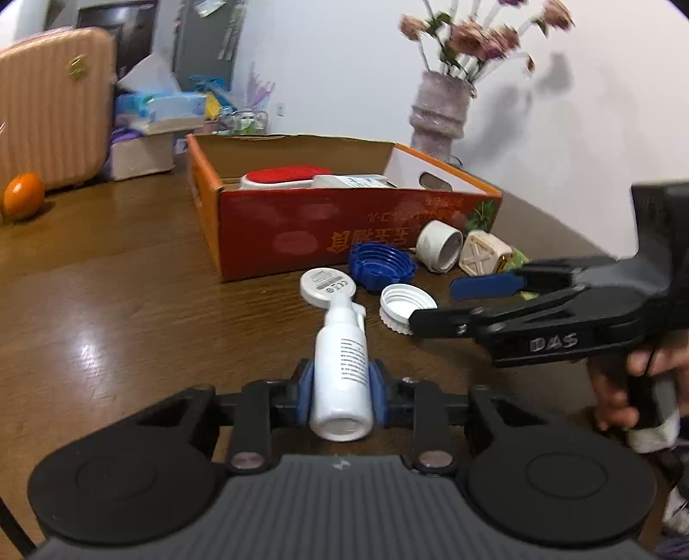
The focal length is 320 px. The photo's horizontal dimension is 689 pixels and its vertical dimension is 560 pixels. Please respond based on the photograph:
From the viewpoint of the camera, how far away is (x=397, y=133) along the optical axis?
3.475ft

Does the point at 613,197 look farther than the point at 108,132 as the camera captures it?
Yes

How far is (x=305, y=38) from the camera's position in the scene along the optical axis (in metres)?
1.362

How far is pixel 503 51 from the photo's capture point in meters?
0.465

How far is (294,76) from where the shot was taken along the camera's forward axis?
4.991 feet

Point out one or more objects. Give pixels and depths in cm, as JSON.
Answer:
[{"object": "white spray bottle", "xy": [342, 371], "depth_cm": 13.8}, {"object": "vase", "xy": [439, 112], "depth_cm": 61.3}]

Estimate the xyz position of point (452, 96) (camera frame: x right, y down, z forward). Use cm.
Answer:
(24.0, -42.0, 58.8)

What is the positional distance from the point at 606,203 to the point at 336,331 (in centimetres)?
74.6

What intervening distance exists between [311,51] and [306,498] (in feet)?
6.011

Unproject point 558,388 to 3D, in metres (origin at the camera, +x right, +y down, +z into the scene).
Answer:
(0.161, 0.075, 0.193)

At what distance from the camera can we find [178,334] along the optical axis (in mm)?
175

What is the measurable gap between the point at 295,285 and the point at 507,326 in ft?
0.502

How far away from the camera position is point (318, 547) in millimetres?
37

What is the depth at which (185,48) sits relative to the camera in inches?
75.91

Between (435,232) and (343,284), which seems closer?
(343,284)

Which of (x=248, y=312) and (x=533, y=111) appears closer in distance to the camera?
(x=248, y=312)

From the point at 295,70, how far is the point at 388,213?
1.731m

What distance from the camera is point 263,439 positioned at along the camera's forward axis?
6.8cm
